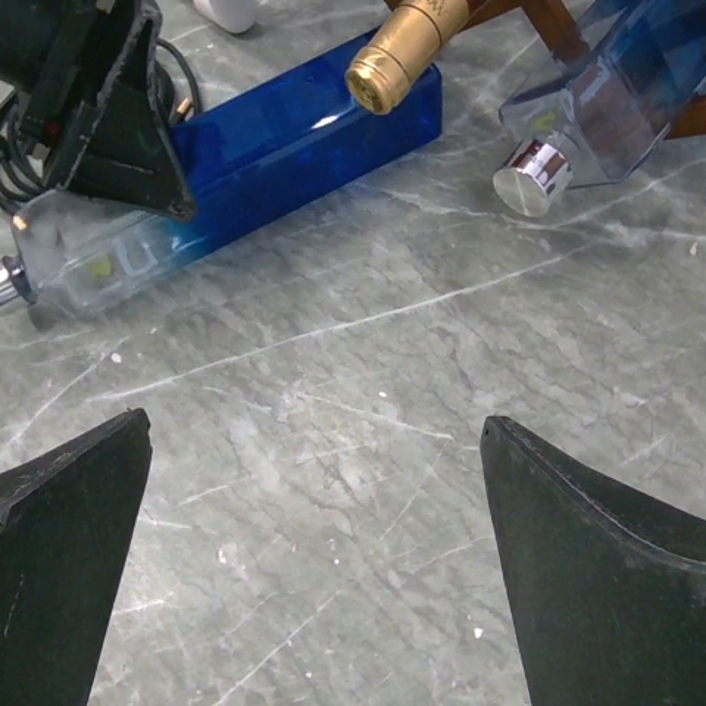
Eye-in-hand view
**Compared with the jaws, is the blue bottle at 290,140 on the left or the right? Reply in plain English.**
Compared with the jaws, the blue bottle at 290,140 is off to the left.

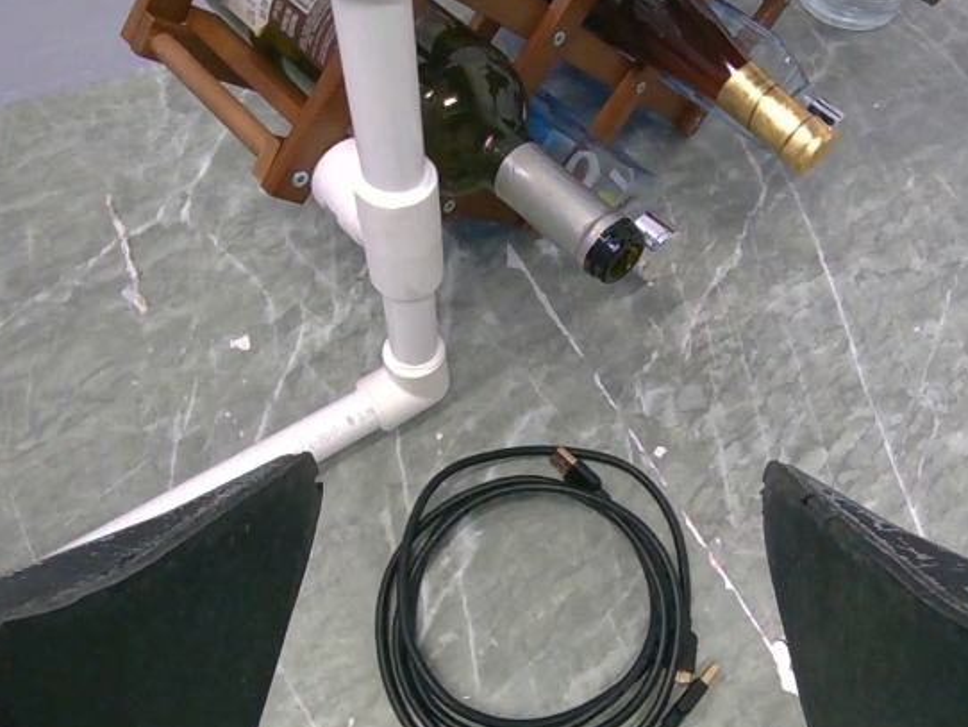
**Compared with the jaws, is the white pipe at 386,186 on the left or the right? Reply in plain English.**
Compared with the jaws, the white pipe at 386,186 is off to the left.

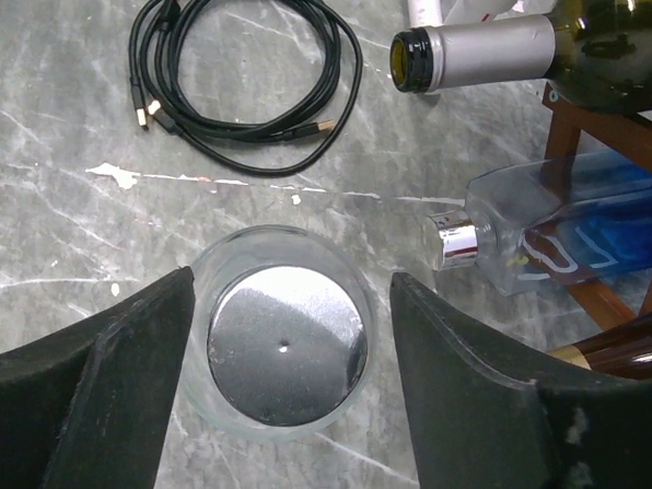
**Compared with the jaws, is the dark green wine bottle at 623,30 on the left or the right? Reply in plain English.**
Compared with the jaws, the dark green wine bottle at 623,30 is off to the right.

